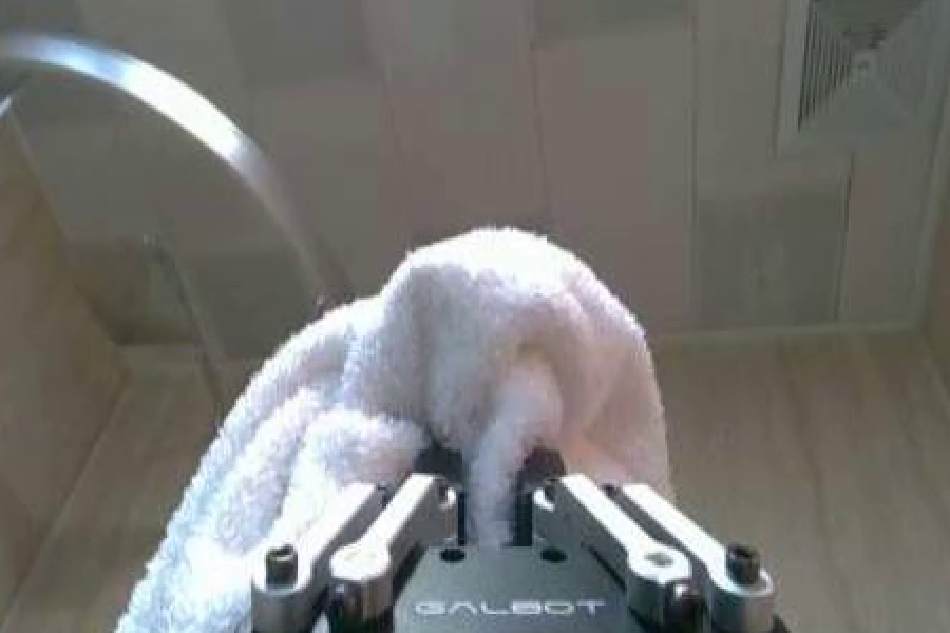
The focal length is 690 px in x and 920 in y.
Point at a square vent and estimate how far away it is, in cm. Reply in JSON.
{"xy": [870, 34], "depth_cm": 120.8}
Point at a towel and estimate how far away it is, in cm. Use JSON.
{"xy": [495, 351], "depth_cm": 21.0}
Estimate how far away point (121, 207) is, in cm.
157.9
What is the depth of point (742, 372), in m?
1.478
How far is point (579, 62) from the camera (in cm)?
129.6
